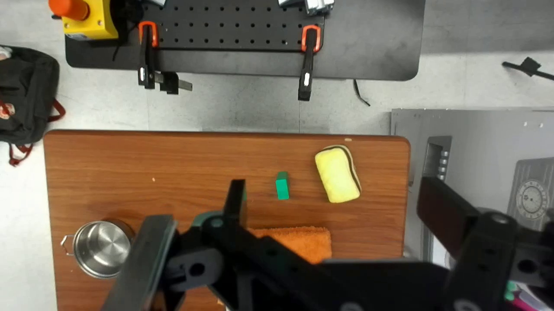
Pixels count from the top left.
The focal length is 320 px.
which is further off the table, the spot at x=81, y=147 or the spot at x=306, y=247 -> the spot at x=306, y=247
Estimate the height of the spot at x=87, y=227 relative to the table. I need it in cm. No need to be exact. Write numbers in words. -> three centimetres
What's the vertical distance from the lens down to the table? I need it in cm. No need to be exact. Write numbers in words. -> forty-nine centimetres
